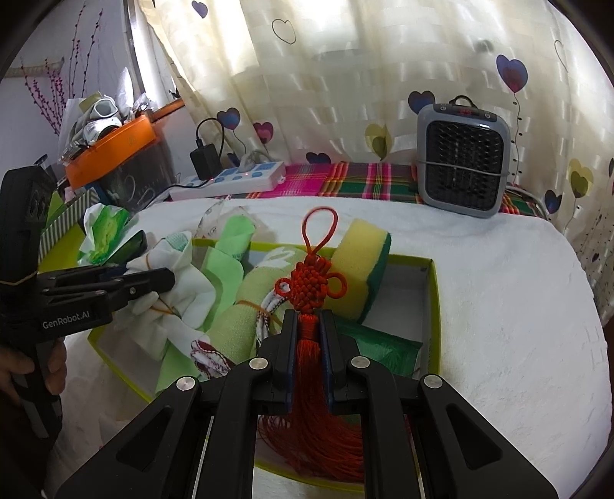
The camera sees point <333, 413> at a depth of 2.6 inches.
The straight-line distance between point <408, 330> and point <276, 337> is 3.9 inches.
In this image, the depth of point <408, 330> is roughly 5.8 inches.
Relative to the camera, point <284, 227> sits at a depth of 10.7 inches.
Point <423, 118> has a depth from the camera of 8.2 inches.
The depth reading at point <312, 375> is 4.0 inches.
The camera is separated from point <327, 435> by 3.3 inches.
